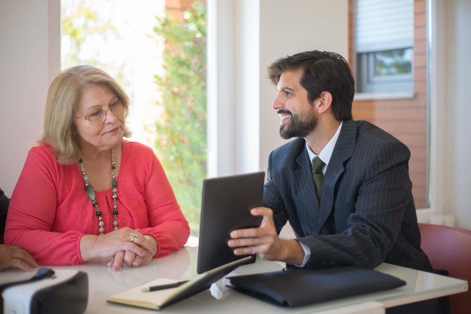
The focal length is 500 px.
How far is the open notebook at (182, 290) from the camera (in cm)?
119.2
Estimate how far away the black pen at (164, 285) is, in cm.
125.5
